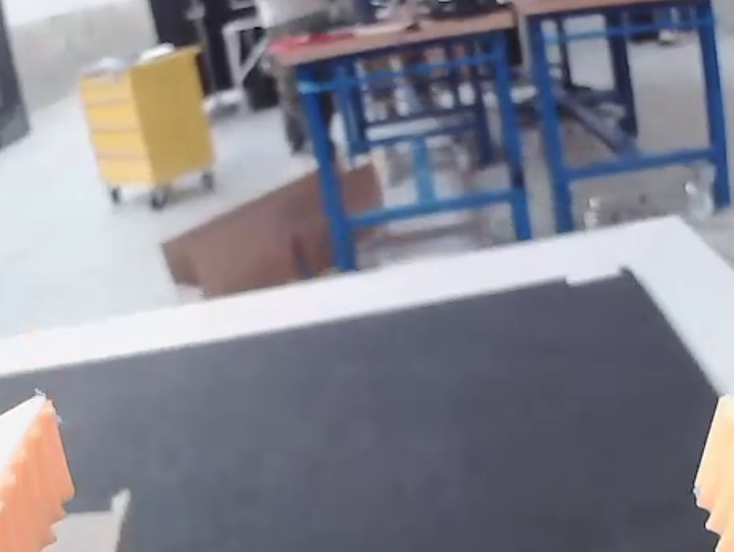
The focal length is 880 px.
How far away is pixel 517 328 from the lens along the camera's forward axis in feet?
2.939

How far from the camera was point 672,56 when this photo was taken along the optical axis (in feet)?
20.715

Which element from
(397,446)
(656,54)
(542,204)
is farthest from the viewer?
(656,54)

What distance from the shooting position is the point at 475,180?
4.041 m

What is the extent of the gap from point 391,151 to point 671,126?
1499 mm

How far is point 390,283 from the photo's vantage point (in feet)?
3.565

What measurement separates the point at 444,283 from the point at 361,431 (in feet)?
1.078

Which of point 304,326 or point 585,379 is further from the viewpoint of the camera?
point 304,326

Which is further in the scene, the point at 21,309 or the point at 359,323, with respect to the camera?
the point at 21,309

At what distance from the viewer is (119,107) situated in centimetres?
449.3

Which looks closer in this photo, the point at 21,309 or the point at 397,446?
the point at 397,446

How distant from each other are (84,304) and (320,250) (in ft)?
3.205

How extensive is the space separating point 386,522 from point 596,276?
18.56 inches

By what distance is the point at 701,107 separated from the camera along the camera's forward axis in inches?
182.54

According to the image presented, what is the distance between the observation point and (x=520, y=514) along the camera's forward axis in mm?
608

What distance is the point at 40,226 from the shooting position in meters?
4.725

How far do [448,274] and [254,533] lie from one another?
1.693ft

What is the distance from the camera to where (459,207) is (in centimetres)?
315.3

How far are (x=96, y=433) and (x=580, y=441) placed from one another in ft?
1.585

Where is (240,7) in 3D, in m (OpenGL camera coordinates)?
(-1.092, 2.323, -7.194)

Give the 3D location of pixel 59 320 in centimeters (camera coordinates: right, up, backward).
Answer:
(-118.7, -16.9, -320.1)

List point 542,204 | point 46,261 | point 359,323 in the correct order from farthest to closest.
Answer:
point 46,261
point 542,204
point 359,323

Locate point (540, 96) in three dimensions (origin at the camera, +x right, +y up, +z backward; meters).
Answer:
(0.619, 0.642, -3.026)
